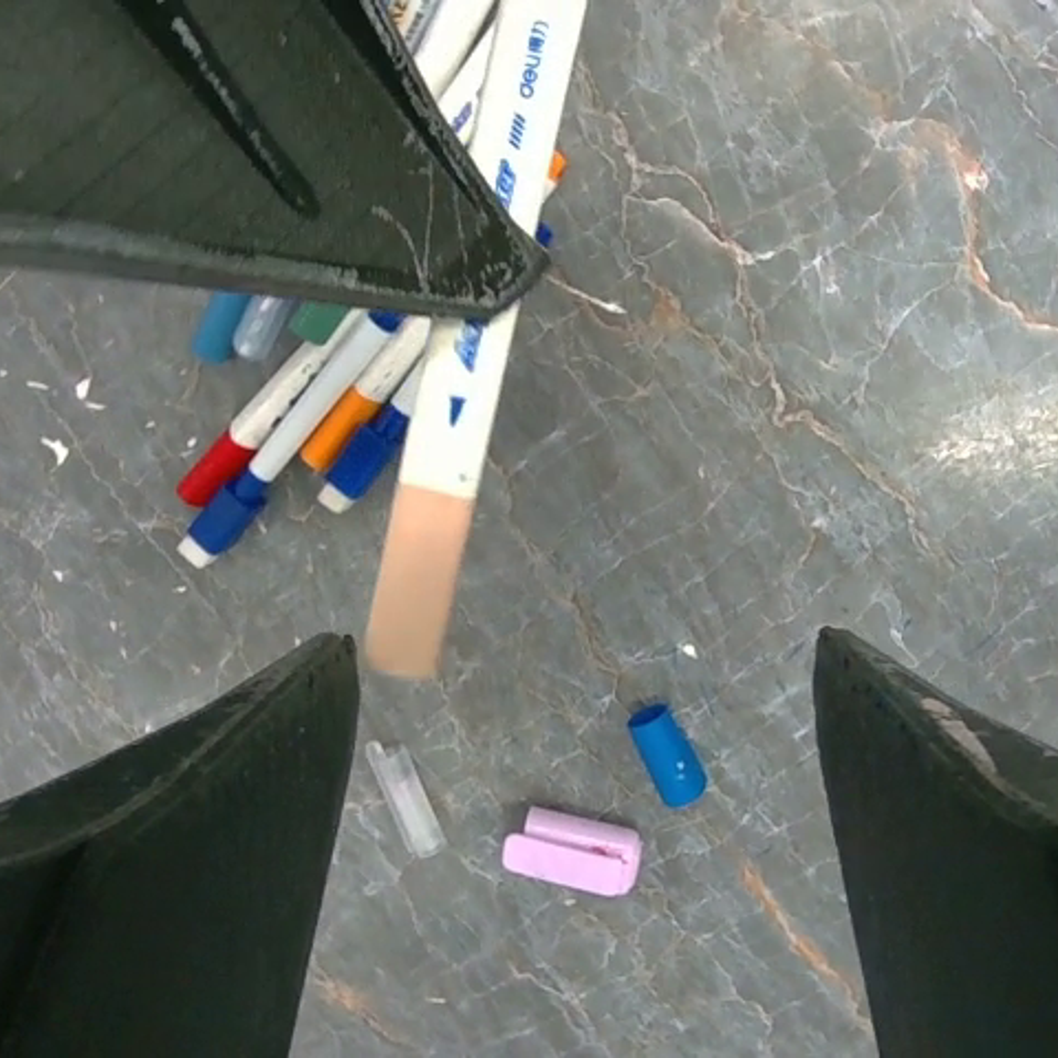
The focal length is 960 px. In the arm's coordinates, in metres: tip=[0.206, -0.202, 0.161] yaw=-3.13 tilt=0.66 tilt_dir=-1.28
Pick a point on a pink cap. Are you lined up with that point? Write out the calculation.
Pink cap: pixel (569, 849)
Going straight down, the gripper lands at: (689, 469)
Offset right in the image ≈ -0.035 m
Offset up in the image ≈ -0.127 m
Image right, in the arm's axes = (cos(yaw), sin(yaw)) = (cos(-3.13), sin(-3.13)) = (-1.000, -0.012)
Image up, in the arm's axes = (-sin(yaw), cos(yaw)) = (0.012, -1.000)
Move = offset right × image right + offset up × image up = -0.035 × (-1.000, -0.012) + (-0.127) × (0.012, -1.000) = (0.033, 0.127) m
Target = tip + move = (0.206, -0.202) + (0.033, 0.127) = (0.239, -0.075) m
Distance to move = √(0.033² + 0.127²) = 0.131 m
Lined up (within 0.02 m)? 0.131 ≥ 0.02, so no
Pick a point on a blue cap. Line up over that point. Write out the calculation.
Blue cap: pixel (660, 739)
Going straight down, the gripper lands at: (689, 469)
Offset right in the image ≈ -0.007 m
Offset up in the image ≈ -0.086 m
Image right, in the arm's axes = (cos(yaw), sin(yaw)) = (cos(-3.13), sin(-3.13)) = (-1.000, -0.012)
Image up, in the arm's axes = (-sin(yaw), cos(yaw)) = (0.012, -1.000)
Move = offset right × image right + offset up × image up = -0.007 × (-1.000, -0.012) + (-0.086) × (0.012, -1.000) = (0.006, 0.086) m
Target = tip + move = (0.206, -0.202) + (0.006, 0.086) = (0.212, -0.116) m
Distance to move = √(0.006² + 0.086²) = 0.086 m
Lined up already (within 0.02 m)? 0.086 ≥ 0.02, so no
